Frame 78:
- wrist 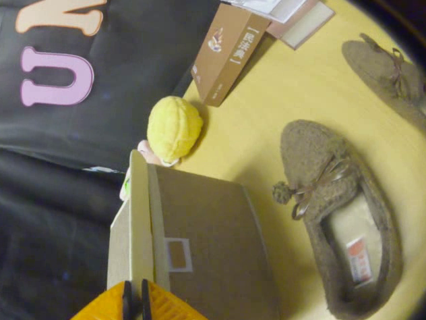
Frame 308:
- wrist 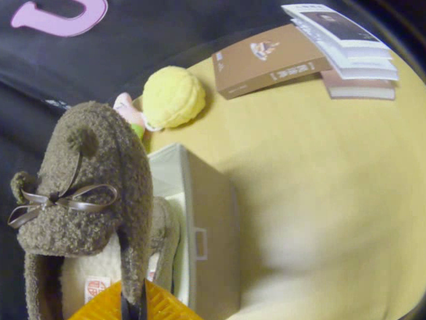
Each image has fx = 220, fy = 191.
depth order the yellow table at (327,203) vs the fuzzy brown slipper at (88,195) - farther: The yellow table
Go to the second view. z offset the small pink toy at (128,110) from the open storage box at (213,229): 32.4 centimeters
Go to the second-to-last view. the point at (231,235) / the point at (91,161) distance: 95.5 centimeters
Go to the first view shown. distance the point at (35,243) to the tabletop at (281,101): 88.1 centimeters
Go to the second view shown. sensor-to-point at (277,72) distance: 41.6 centimeters
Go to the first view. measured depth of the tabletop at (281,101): 34.7 centimeters
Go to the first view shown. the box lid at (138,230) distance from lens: 16.8 centimeters
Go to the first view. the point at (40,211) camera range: 64.4 centimeters
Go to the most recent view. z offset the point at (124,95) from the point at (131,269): 58.2 centimeters
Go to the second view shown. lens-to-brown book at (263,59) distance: 44.1 centimeters
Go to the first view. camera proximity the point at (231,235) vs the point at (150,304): The point at (150,304)
